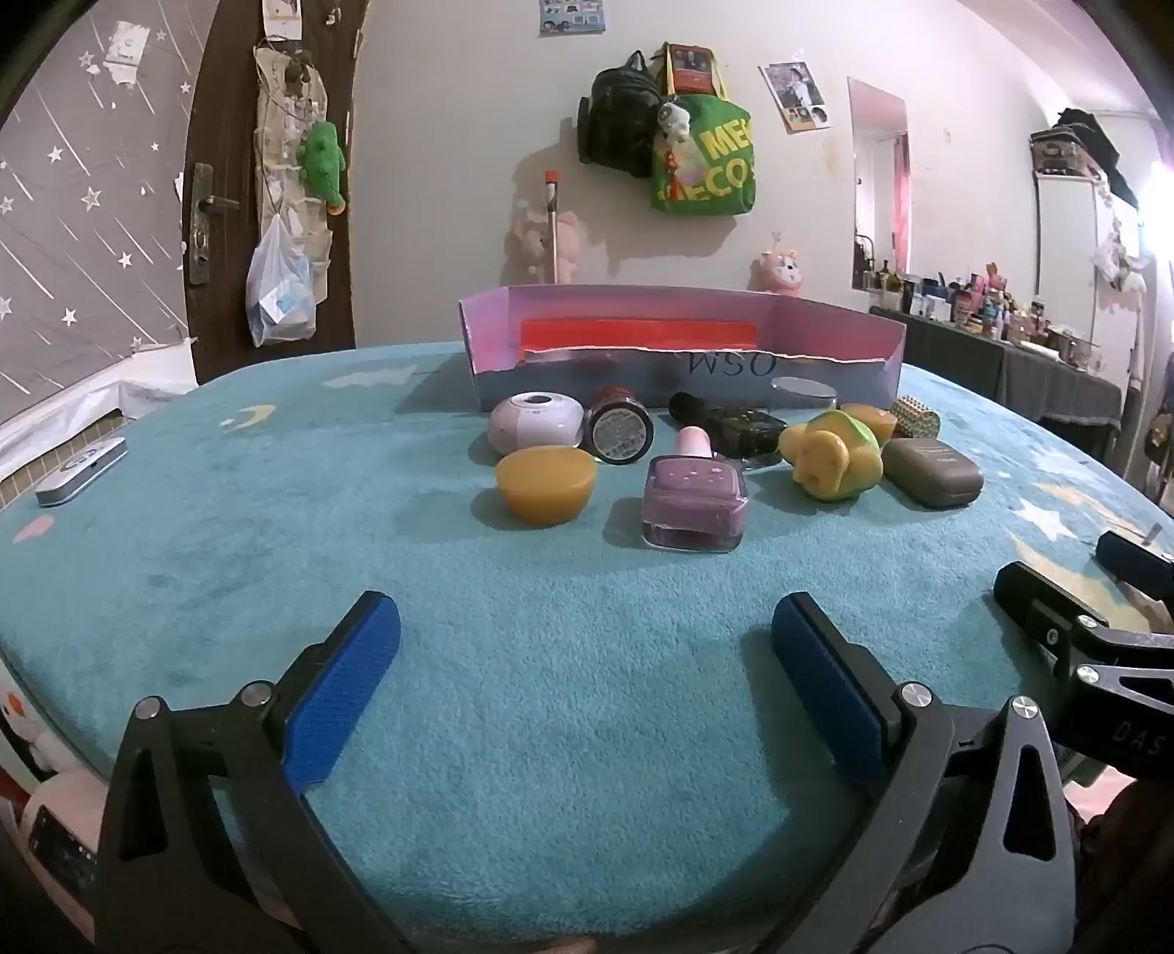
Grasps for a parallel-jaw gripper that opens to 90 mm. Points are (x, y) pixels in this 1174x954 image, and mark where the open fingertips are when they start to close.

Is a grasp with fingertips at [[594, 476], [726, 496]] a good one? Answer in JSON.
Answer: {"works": false, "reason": "finger_hits_object"}

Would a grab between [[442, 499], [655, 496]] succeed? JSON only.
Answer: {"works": false, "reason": "blocked"}

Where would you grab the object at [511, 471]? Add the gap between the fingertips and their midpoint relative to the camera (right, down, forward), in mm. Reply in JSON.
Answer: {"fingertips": [[476, 497], [619, 492]], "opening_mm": 54, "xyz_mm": [-13, 10, 168]}

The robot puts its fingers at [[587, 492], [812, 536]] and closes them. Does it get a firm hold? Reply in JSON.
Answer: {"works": false, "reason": "blocked"}

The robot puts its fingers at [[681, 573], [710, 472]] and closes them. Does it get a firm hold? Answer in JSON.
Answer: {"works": true}

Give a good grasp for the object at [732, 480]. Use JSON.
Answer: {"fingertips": [[624, 501], [763, 525]]}

